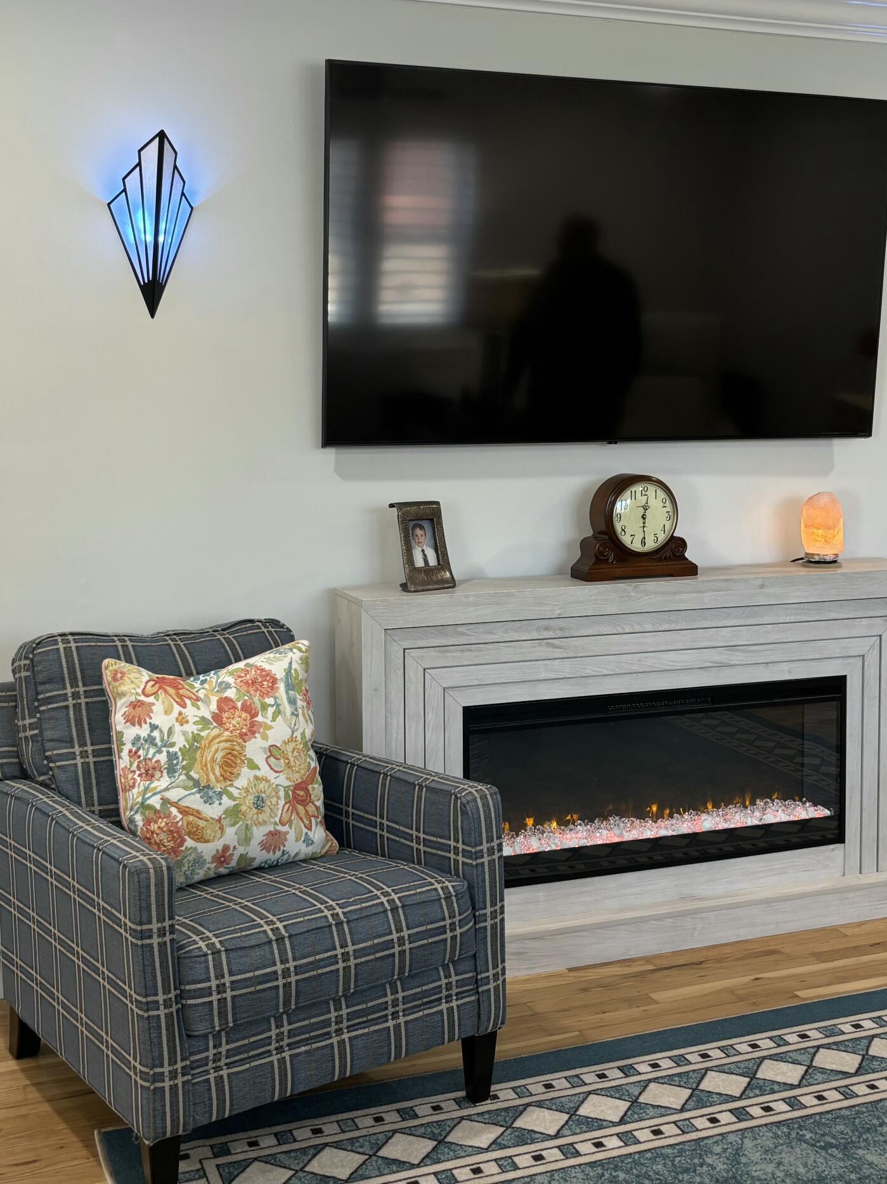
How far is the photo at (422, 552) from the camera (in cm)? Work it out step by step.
Edge pixels: (416, 501), (429, 590)
Physical span ≈ 22.0 cm
Apparent span = √((429 − 416)² + (590 − 501)²) = 90 px
Focal length ≈ 1430 px
Distance = focal length × physical span / apparent span = 1430 × 22.0 / 90 = 349.6 cm
